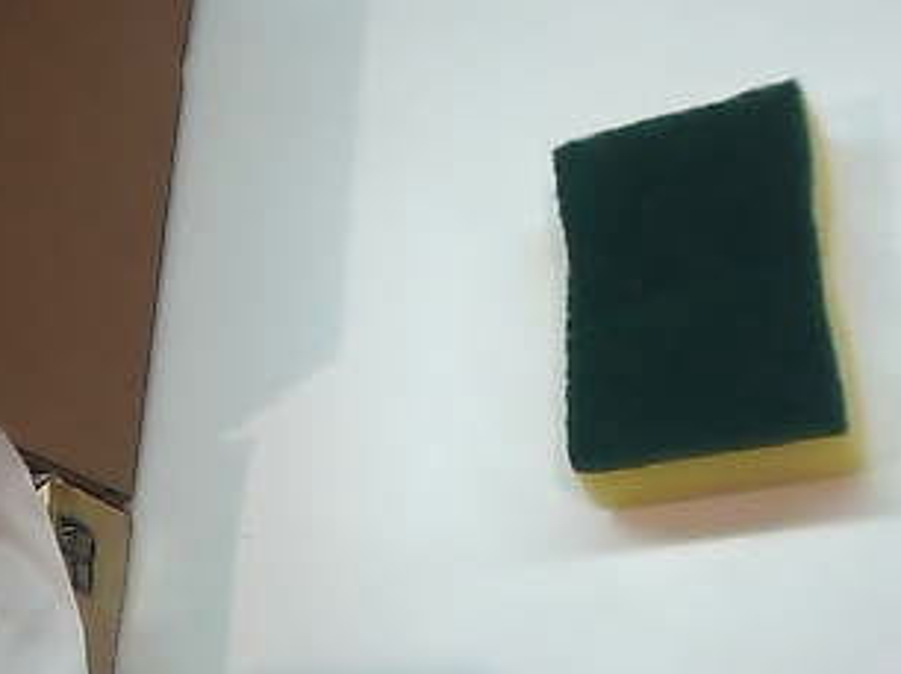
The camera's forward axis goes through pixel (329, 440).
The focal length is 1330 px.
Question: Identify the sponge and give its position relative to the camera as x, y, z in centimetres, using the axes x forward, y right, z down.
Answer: (35.3, 9.8, -4.2)

